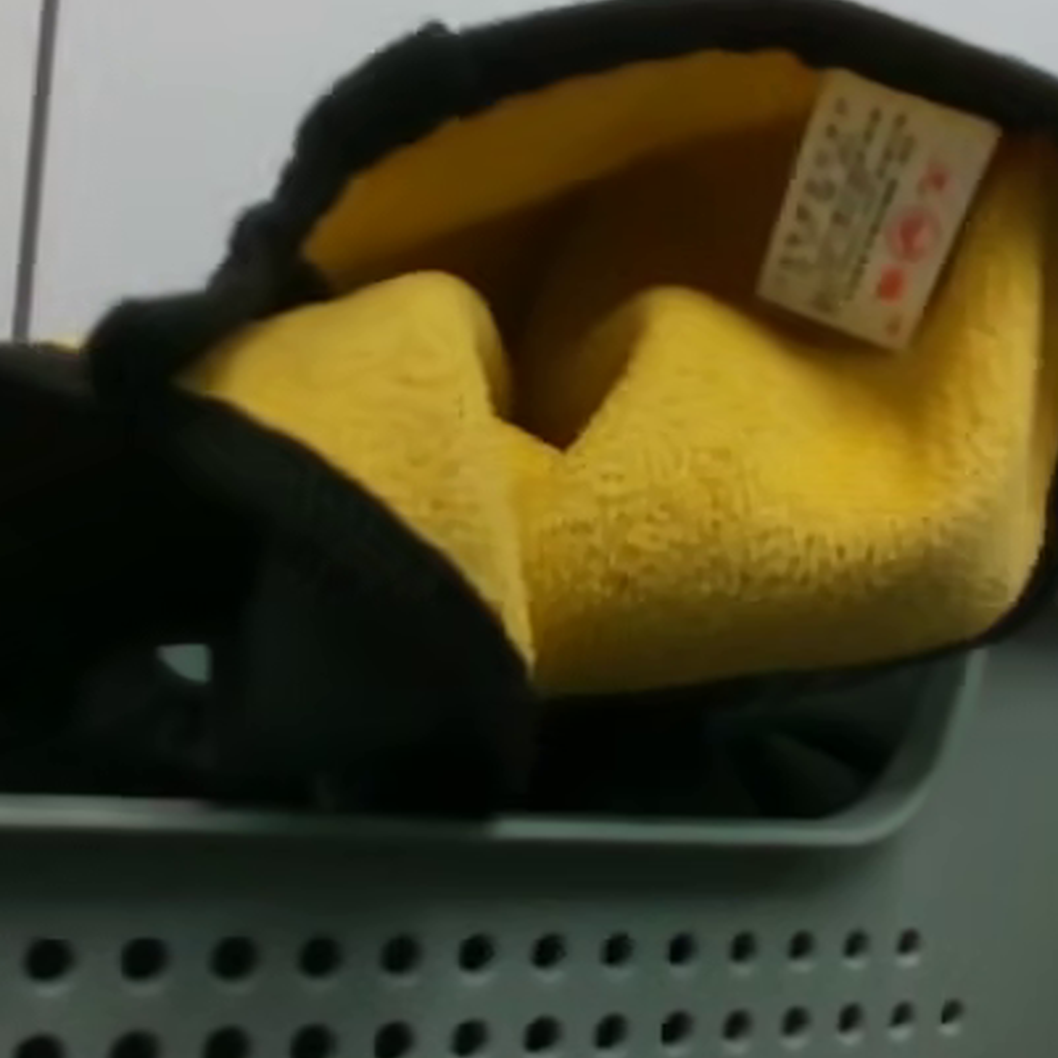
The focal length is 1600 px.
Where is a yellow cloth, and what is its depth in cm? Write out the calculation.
Position in the image: (689, 486)
Edge pixels: (612, 72), (682, 682)
Span in pixels = sqrt((682 - 612)**2 + (682 - 72)**2) = 614 px
True span ~ 6.9 cm
Depth = focal length * true span / span in pixels = 1600 * 6.9 / 614 = 18.0 cm
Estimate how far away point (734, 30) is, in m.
0.176
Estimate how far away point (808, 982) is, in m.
0.216
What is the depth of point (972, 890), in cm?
23.2
